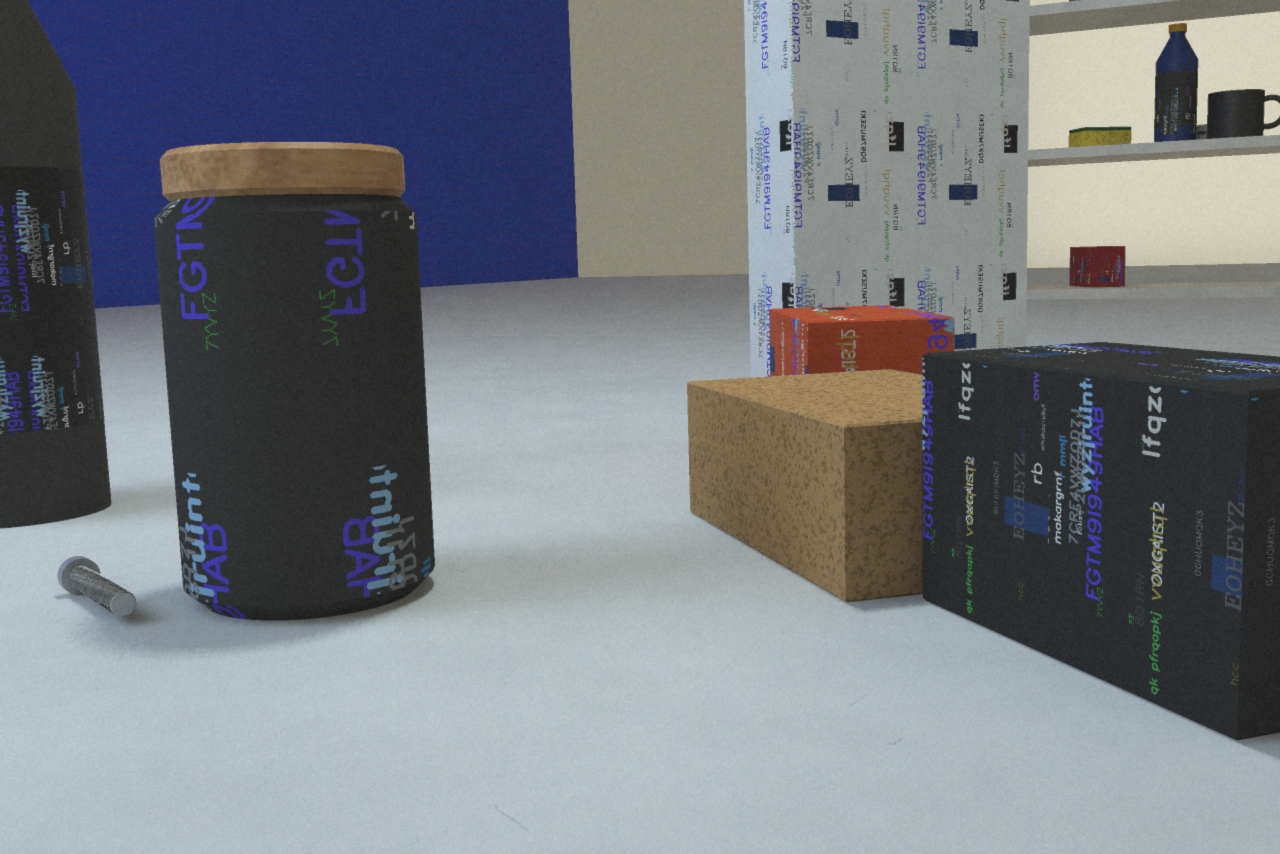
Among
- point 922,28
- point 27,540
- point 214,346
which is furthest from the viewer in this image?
point 922,28

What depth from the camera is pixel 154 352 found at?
1.616 m

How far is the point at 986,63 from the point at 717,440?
0.492 m

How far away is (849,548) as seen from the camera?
1.276ft

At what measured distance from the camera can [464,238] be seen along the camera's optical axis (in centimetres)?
493.1

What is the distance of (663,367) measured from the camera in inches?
47.11

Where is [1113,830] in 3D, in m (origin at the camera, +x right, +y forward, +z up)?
(0.087, 0.236, -0.074)

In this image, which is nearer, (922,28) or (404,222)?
(404,222)

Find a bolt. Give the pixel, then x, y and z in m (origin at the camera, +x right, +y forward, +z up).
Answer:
(95, 585), at (-0.171, 0.405, -0.050)

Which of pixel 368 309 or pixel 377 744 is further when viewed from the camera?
pixel 368 309

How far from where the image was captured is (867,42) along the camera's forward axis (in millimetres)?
816

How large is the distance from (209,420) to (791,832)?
22.4 cm

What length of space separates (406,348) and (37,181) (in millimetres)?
239

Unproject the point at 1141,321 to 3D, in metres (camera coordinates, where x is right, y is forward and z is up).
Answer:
(0.638, 1.638, 0.134)

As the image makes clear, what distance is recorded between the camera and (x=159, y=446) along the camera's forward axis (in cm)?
77.5

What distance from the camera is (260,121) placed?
3.937 m

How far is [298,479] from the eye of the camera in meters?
0.380

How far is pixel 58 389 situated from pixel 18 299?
4.1cm
